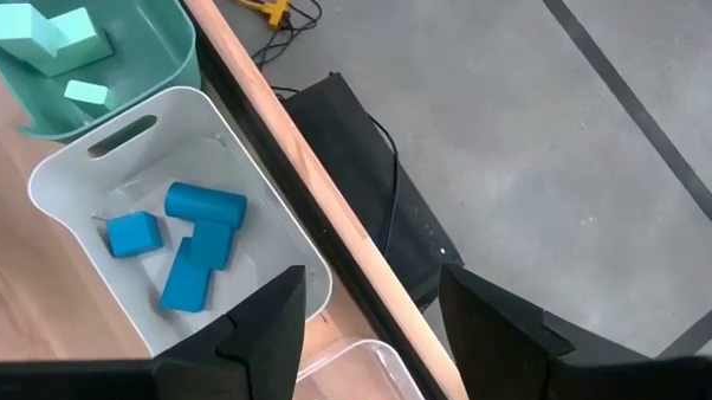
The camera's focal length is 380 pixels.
[request] Which object has less sideways clearance from the picture's right border, the light teal block seen at <24, 33> or the cube seen at <211, 237>?
[reply] the cube
[request] To push the blue block seen at <135, 238> closer to the light teal block seen at <24, 33>, which way in the camera image should the gripper shove it, right or left?
[reply] left
